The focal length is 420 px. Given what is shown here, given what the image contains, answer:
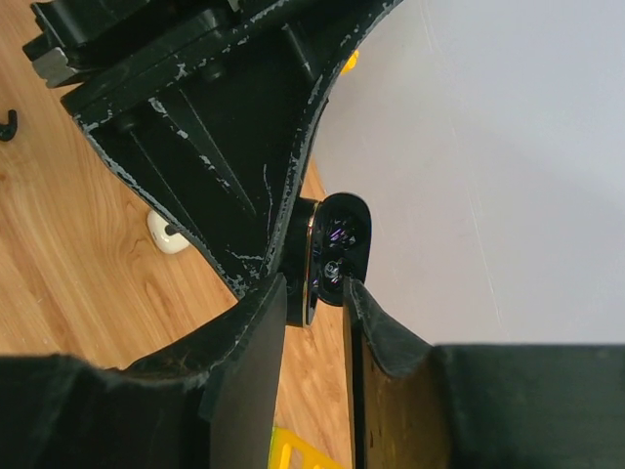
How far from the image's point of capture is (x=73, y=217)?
1.326 feet

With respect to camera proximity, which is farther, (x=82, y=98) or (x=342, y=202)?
(x=342, y=202)

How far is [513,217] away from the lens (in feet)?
1.811

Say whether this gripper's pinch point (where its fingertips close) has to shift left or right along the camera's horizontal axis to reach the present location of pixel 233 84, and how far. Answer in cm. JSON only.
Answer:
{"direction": "left", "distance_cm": 2.1}

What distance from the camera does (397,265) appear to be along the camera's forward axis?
0.685 m

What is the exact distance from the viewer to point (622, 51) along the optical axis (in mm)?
425

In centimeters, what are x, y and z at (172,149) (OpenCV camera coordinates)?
(-4.1, -2.5, 12.6)

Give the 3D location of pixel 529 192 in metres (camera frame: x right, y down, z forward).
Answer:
(0.281, -0.054, 0.528)

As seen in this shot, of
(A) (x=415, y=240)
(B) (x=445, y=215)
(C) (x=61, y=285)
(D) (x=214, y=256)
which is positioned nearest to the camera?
(D) (x=214, y=256)

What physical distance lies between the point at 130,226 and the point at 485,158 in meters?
0.441

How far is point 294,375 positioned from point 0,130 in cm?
45.0

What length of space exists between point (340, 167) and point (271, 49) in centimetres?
57.5

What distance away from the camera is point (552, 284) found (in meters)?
0.555

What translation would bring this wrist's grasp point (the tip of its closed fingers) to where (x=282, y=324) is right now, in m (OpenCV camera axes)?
(-0.011, 0.016, 0.004)

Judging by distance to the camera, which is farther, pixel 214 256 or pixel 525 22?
pixel 525 22

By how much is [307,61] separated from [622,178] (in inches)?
20.08

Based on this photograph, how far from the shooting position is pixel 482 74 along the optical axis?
0.508m

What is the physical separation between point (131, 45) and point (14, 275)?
340 millimetres

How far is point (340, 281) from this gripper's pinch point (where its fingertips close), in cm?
2.0

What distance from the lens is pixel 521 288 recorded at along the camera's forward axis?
58.1 centimetres

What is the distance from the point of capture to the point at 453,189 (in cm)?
58.4

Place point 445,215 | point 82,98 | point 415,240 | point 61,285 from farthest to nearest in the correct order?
point 415,240 > point 445,215 > point 61,285 > point 82,98

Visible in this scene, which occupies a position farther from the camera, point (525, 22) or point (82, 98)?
point (525, 22)

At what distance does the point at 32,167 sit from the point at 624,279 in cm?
66.0

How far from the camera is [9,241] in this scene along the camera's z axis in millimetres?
363

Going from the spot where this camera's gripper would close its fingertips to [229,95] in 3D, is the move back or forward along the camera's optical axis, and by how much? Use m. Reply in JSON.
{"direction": "back", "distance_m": 0.033}

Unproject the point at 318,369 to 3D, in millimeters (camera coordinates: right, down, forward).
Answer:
(10, 209, 650)
